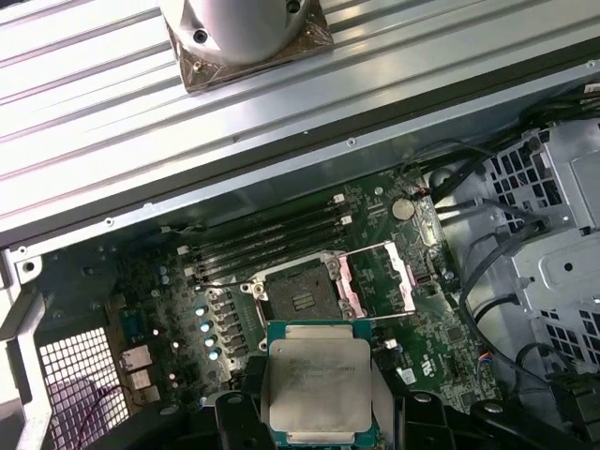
Give the depth of the motherboard near [431, 333] relative to the camera. Answer in cm.
Answer:
approx. 33.7 cm
Is pixel [560, 396] more remote from the camera than pixel [143, 155]? Yes or no?
Answer:
no
Find the distance between the cpu cover near [379, 278] and the camera. Answer in cm.
Answer:
approx. 34.2 cm
So how far away from us is pixel [323, 347] in this picture? Answer in cm.
Answer:
approx. 15.6 cm
Tell me the distance from the camera to pixel [534, 436]. Answer in cm.
Answer:
approx. 9.5 cm
